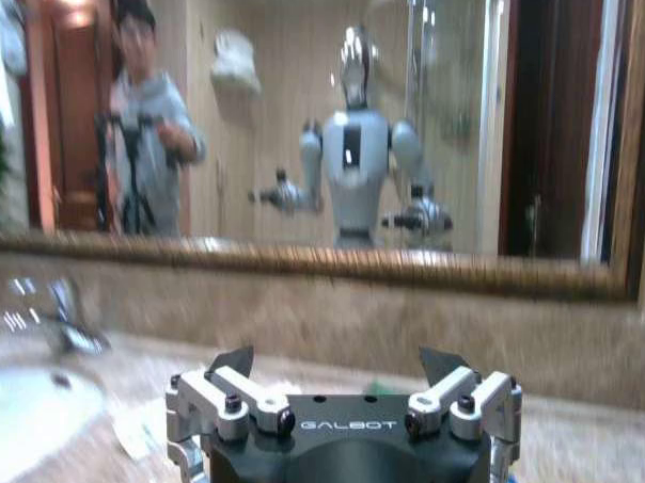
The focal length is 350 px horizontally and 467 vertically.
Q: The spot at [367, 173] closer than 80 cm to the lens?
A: No
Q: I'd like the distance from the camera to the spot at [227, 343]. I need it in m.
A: About 0.725 m
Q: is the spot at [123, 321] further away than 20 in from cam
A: Yes
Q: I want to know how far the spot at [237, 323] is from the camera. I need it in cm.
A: About 71.6 cm
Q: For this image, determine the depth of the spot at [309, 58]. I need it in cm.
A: About 312.7 cm
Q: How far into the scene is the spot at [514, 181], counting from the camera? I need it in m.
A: About 1.601 m
